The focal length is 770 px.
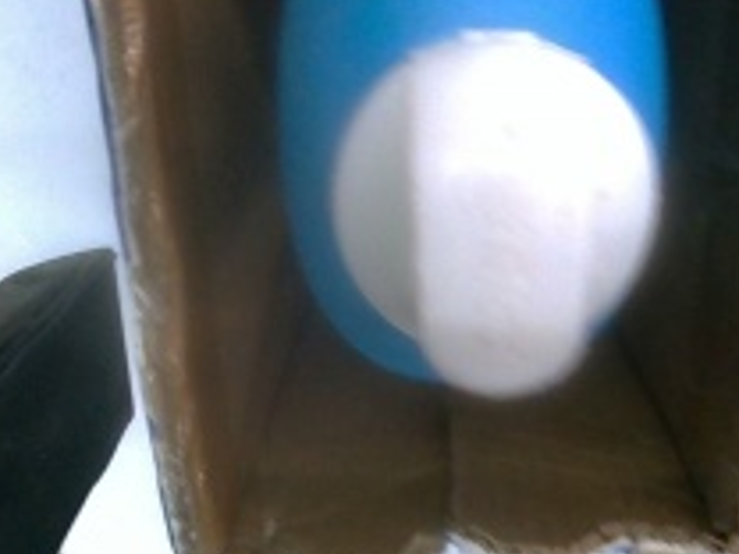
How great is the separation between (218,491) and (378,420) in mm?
40

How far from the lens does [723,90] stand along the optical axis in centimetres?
12.4

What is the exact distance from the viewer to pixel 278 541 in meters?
0.139

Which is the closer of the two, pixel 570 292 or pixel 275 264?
pixel 570 292

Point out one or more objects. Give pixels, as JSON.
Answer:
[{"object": "blue bottle", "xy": [470, 12]}]

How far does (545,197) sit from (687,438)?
0.268 feet

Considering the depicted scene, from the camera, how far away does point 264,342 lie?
0.569ft

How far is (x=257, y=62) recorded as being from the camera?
0.174m

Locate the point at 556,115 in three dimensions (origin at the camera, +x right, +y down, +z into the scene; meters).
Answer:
(0.019, -0.016, 0.076)

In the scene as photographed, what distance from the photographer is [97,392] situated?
0.092m

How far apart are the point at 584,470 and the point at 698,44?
0.257 feet

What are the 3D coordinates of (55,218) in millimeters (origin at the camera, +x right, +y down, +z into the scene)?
(-120, -22, 295)

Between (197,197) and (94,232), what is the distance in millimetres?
180

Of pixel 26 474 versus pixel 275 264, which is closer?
pixel 26 474

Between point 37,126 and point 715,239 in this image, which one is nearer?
point 715,239

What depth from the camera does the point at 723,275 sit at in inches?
4.93

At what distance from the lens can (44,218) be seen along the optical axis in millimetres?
295

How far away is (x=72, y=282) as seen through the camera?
88mm
